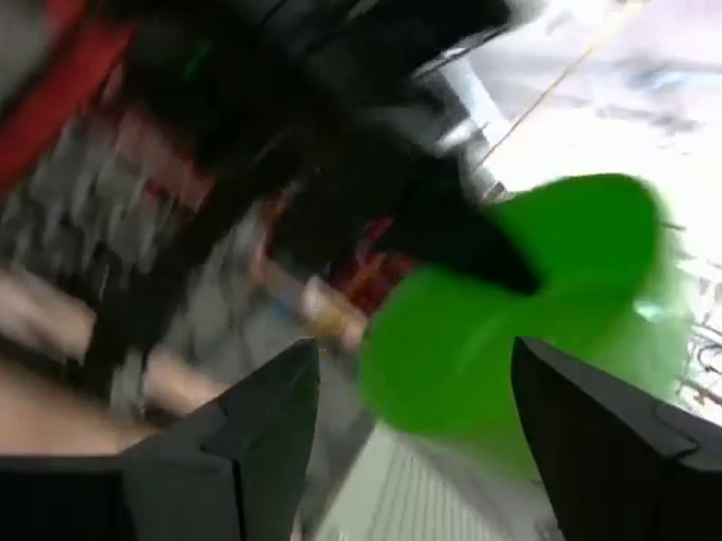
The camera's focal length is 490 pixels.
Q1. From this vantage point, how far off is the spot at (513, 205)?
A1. 20.1 centimetres

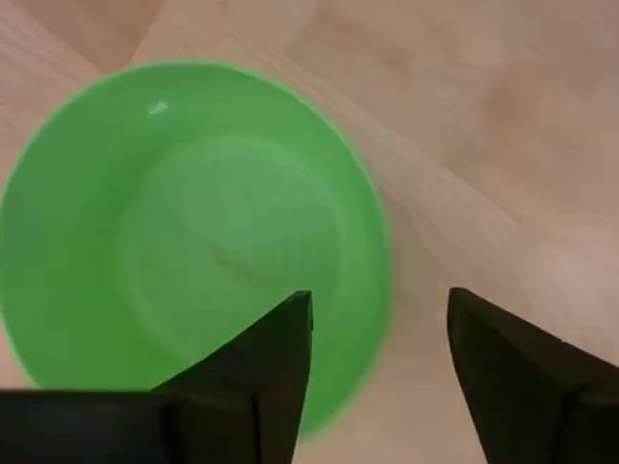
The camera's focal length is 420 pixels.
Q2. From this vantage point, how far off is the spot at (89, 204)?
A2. 15.7 centimetres

